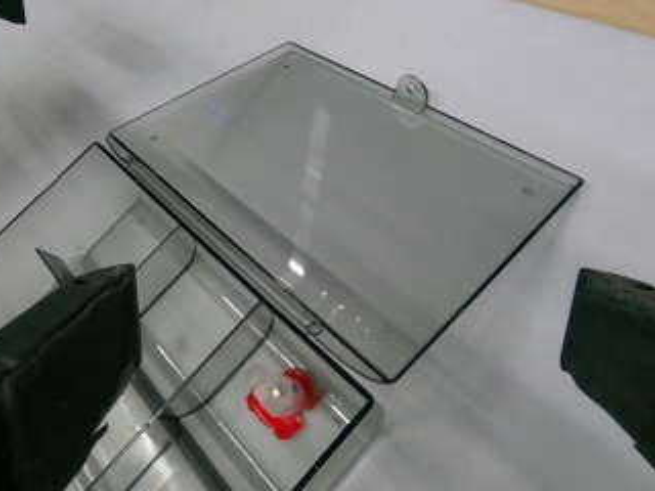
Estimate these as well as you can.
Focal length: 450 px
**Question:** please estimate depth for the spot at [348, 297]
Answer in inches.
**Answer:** That's 7.7 in.

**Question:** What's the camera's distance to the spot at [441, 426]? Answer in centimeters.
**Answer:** 16.5 cm.

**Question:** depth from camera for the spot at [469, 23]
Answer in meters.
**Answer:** Roughly 0.248 m.

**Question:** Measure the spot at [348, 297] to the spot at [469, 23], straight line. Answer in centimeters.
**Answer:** It comes to 16.9 cm.

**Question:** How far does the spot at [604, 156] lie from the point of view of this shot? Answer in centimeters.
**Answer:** Its depth is about 19.5 cm.

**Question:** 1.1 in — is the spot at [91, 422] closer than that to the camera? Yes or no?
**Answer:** No.

